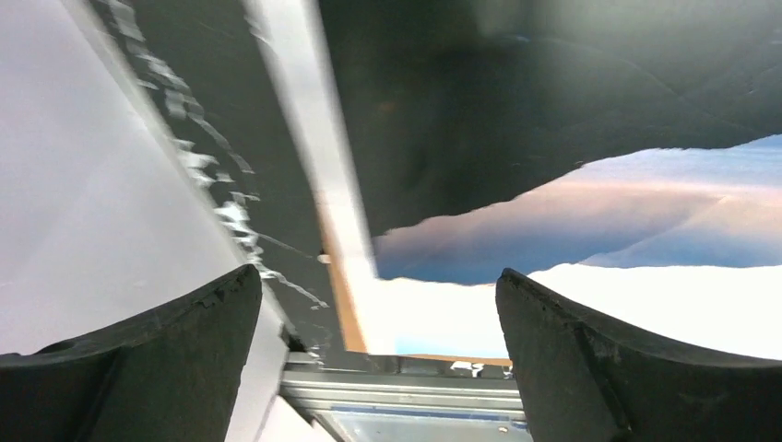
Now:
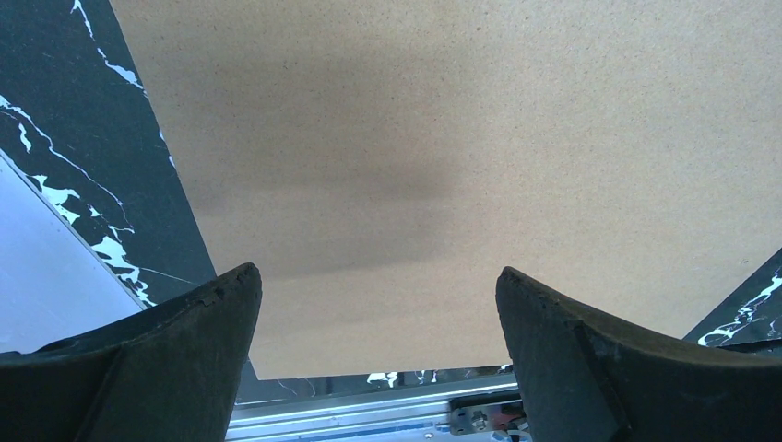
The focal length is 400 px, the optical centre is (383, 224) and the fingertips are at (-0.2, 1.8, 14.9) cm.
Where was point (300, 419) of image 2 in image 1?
[377, 391]
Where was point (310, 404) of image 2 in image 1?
[389, 379]
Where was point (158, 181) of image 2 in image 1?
[285, 155]
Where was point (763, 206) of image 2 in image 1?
out of view
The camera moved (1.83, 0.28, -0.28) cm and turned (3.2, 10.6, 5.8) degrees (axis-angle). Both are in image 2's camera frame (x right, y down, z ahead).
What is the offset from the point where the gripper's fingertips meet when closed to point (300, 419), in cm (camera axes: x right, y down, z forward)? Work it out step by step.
In image 1: (377, 391)
Lens distortion: small
Corrected for the turn = (377, 391) rotated by (-3.2, -10.6, -5.8) degrees = (320, 425)
Shift in x = 320 − 300 = 20 px
Pixels from centre = 320 − 383 = -63 px
Depth = (focal length × move right − pixels from centre × move ahead) ÷ shift = (400 × 1.83 − (-63) × (-0.28)) ÷ 20 = (732 − 17.64) ÷ 20 = 714.36 ÷ 20 = 35.7 cm
Right of the camera ≈ -7.5 cm
Down from the camera ≈ 17.6 cm
From the fingertips = (right, down, depth) − fingertips = (-7.5, 17.6, 35.7) − (-0.2, 1.8, 14.9) = (-7.3, 15.8, 20.8) cm
Between the fingers? no
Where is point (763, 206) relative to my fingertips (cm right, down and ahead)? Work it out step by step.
In image 1: out of view, so can't triangulate
Depth ≈ 19.9 cm
Right of the camera ≈ 19.2 cm
Down from the camera ≈ -0.9 cm
From the fingertips = (right, down, depth) − fingertips = (19.2, -0.9, 19.9) − (-0.2, 1.8, 14.9) = (19.4, -2.7, 5.0) cm
Between the fingers? no
